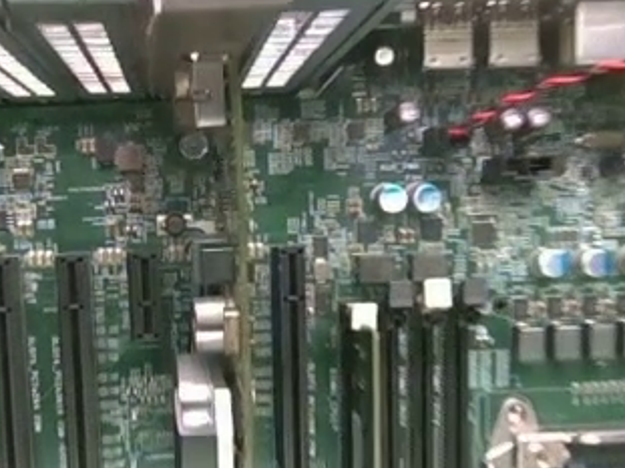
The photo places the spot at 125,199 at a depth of 8.8 in.
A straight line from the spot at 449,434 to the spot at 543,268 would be 2.2 in long.
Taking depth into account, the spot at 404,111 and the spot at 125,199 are 3.2 in apart.
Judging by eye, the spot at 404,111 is 8.8 in from the camera.
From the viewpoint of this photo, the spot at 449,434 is 9.4 in away.
